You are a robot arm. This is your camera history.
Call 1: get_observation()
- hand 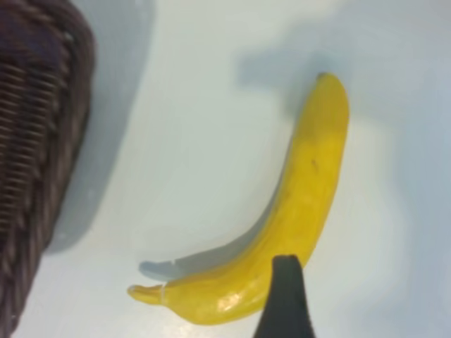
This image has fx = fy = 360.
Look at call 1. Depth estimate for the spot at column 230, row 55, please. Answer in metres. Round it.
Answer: From where the picture was taken, the spot at column 230, row 55 is about 0.29 meters away.
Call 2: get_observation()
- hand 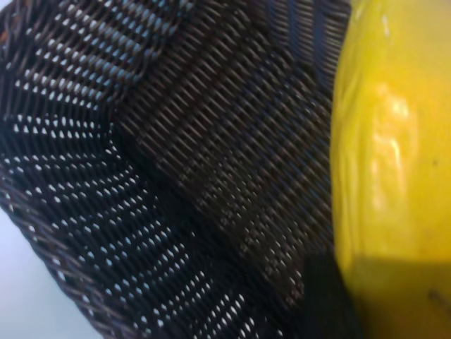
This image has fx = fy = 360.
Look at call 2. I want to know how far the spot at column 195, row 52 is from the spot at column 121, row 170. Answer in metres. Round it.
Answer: The 3D distance between the spot at column 195, row 52 and the spot at column 121, row 170 comes to 0.11 meters.
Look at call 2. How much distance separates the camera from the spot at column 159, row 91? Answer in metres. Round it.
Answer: The spot at column 159, row 91 appears at a camera distance of 0.29 meters.
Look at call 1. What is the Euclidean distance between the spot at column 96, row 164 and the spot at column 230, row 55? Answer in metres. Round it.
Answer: Straight-line distance, the spot at column 96, row 164 to the spot at column 230, row 55: 0.14 meters.
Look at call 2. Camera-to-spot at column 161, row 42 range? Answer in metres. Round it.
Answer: Along the camera's viewing axis, the spot at column 161, row 42 is 0.28 meters out.
